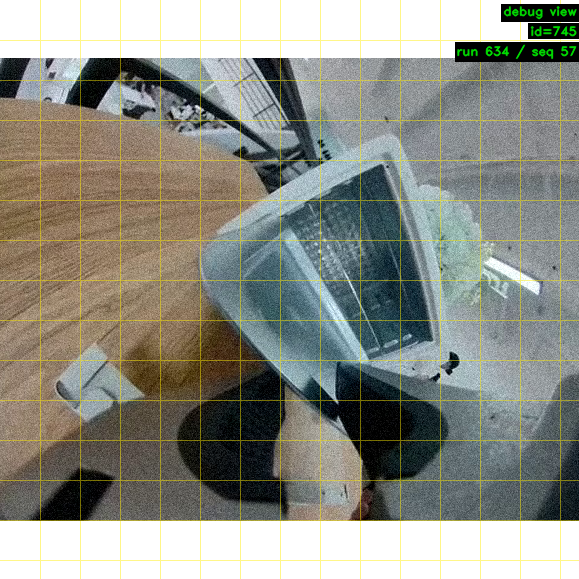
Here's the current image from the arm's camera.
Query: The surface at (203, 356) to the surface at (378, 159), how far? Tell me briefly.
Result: roughly 27.8 centimetres
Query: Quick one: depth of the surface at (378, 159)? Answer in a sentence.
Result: I'd say 15.6 centimetres.
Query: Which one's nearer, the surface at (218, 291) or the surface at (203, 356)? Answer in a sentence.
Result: The surface at (218, 291) is nearer.
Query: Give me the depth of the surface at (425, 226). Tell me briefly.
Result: About 17.6 centimetres.
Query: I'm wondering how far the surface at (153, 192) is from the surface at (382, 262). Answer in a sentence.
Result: They're about 50.1 centimetres apart.
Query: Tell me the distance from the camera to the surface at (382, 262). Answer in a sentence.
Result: It's 45.0 centimetres away.
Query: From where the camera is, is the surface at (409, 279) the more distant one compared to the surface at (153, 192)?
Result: yep
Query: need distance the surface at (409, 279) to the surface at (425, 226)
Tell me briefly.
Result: About 10.7 centimetres apart.
